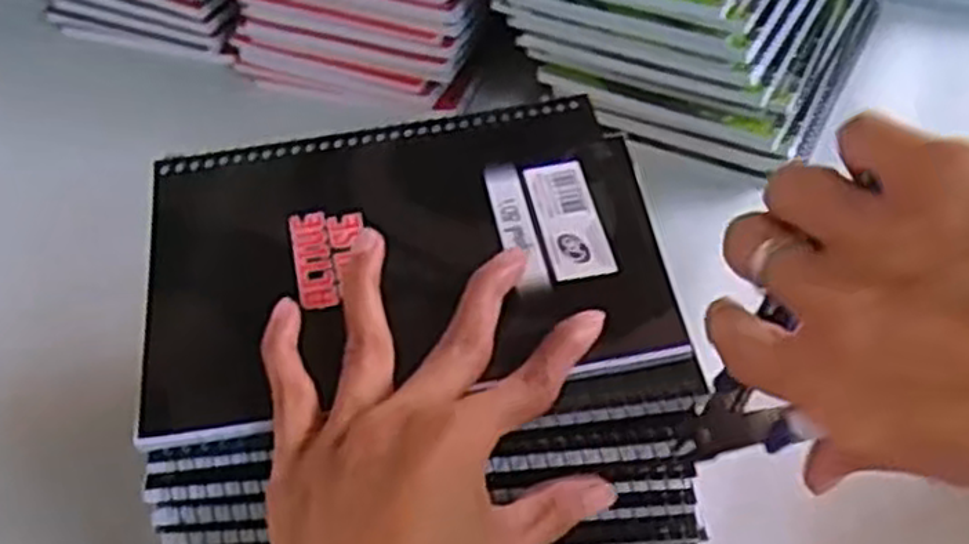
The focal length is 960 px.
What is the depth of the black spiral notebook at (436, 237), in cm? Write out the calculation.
Edges: (145, 318), (657, 237)
Actual size ≈ 20.7 cm
Apparent size = √((657 - 145)² + (318 - 237)²) = 518 px
Distance from the camera = focal length × actual size / apparent size = 960 × 20.7 / 518 = 38.4 cm
